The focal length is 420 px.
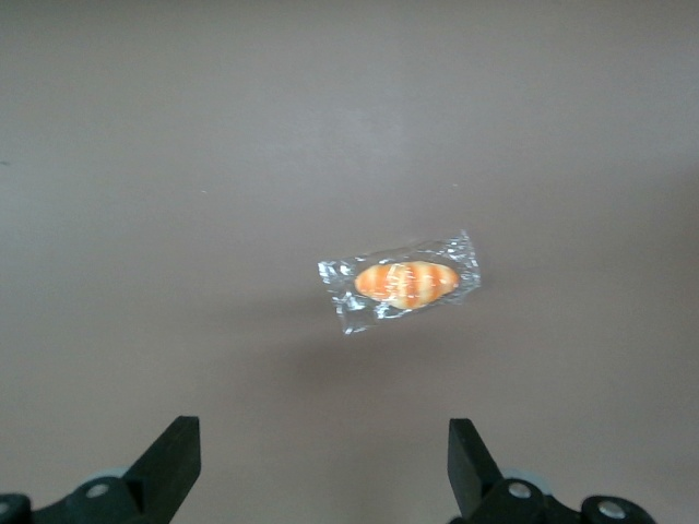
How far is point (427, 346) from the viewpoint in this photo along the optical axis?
0.578 meters

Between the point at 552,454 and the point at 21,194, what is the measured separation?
0.804 m

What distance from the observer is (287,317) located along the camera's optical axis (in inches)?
22.57

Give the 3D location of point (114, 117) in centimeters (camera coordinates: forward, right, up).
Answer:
(53.7, -30.4, 19.2)

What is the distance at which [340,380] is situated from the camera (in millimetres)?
583

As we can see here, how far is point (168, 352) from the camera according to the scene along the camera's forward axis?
0.579 metres

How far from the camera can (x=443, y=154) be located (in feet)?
1.791

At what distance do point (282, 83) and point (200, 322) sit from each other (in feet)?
1.088

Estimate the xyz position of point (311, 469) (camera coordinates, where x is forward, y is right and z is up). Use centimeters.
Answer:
(60.1, -5.8, -28.8)

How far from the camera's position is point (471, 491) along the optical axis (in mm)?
121

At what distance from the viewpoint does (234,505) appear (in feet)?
1.999

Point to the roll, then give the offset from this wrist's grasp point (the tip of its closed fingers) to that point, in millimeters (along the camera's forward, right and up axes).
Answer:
(405, 282), offset (387, 81, 34)

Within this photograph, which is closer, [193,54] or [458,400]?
[193,54]

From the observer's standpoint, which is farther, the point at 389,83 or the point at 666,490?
the point at 666,490

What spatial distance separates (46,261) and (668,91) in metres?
0.840

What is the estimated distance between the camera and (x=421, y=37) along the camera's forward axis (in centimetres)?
52.4

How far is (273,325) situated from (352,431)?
0.609 feet
